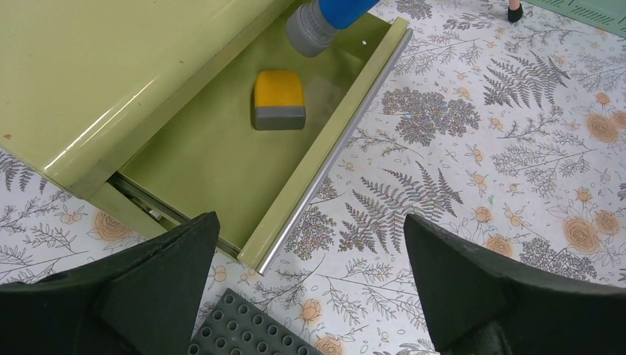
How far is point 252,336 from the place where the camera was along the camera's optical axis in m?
0.277

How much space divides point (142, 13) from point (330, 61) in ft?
0.599

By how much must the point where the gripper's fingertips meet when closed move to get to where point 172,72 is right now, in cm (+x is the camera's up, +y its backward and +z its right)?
(8.1, -3.2, -7.9)

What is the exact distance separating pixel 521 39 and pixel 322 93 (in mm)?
384

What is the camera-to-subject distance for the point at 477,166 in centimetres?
38.4

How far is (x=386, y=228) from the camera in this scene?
0.341m

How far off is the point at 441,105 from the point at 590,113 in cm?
22.0

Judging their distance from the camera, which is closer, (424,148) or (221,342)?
(221,342)

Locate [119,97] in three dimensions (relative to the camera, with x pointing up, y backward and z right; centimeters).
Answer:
(4.4, -16.7, -10.3)

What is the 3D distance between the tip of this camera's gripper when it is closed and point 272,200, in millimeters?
112

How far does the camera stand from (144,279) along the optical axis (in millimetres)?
84

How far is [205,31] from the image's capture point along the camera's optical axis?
193 mm

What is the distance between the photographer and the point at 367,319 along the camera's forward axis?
303 mm

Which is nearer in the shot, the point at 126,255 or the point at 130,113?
the point at 126,255

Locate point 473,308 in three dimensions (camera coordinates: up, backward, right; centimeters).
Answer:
(-3.4, -8.5, 4.3)

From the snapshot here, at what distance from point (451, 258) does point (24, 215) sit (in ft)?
1.284

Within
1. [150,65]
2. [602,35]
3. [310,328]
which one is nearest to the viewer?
[150,65]

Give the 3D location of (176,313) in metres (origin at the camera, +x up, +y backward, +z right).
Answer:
(-0.044, -0.105, -0.046)

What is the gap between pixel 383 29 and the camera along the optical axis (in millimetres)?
286

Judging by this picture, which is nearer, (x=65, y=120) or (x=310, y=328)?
(x=65, y=120)

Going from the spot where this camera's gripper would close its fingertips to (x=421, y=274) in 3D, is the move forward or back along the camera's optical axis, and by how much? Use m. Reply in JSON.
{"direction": "back", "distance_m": 0.023}

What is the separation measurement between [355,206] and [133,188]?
0.712 feet

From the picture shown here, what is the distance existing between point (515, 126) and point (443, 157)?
0.397 feet

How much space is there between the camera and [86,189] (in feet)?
0.558

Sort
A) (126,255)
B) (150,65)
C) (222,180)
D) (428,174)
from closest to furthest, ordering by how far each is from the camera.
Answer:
(126,255) < (150,65) < (222,180) < (428,174)

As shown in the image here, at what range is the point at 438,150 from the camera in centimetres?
38.7

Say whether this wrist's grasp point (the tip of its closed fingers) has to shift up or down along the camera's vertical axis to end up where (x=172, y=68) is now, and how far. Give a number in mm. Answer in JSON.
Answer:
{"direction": "up", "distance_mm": 83}
